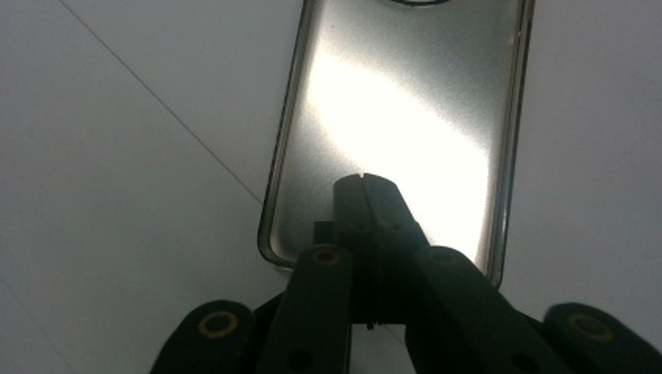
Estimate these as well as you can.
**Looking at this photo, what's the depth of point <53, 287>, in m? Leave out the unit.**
0.129

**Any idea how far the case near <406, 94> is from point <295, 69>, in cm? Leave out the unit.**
4.3

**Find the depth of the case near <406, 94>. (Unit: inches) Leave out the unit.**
4.9

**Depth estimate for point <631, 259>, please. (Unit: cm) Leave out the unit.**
11.0

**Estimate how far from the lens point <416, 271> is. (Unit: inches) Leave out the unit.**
2.7

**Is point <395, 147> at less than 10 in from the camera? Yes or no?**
yes

